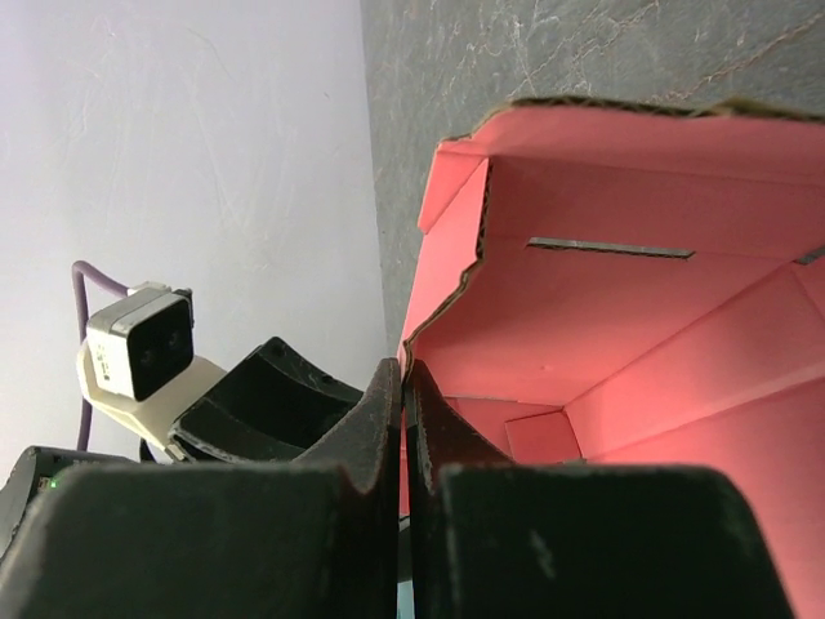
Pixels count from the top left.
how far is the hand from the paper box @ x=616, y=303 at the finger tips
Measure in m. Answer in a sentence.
The gap from the gripper tips to the paper box is around 0.064 m.
